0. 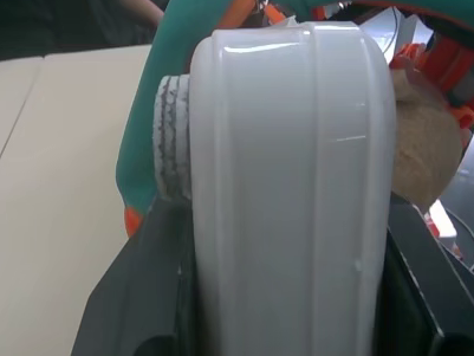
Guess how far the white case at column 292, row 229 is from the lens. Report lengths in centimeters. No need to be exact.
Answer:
The white case at column 292, row 229 is at a depth of 6 centimeters.
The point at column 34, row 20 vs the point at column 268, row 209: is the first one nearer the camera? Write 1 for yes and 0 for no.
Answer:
0
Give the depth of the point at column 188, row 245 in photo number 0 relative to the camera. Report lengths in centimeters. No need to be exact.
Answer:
The camera sees the point at column 188, row 245 in photo number 0 at a depth of 7 centimeters.
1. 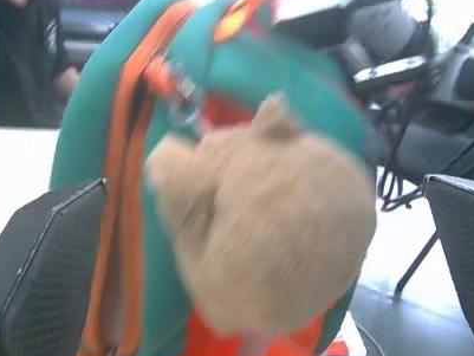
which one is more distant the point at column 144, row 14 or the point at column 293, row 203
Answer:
Between the point at column 144, row 14 and the point at column 293, row 203, the one lying at greater depth is the point at column 144, row 14.
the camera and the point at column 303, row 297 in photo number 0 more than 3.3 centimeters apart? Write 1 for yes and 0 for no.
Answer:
1
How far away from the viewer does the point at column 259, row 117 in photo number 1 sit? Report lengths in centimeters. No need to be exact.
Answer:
The point at column 259, row 117 in photo number 1 sits 15 centimeters from the camera.
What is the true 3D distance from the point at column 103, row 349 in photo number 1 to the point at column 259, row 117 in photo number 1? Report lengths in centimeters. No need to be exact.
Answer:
The point at column 103, row 349 in photo number 1 and the point at column 259, row 117 in photo number 1 are 14 centimeters apart.
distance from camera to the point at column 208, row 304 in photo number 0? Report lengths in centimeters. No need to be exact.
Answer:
The distance between the lens and the point at column 208, row 304 in photo number 0 is 7 centimeters.
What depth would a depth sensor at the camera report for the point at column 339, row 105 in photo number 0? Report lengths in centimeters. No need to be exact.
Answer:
The point at column 339, row 105 in photo number 0 is at a depth of 6 centimeters.
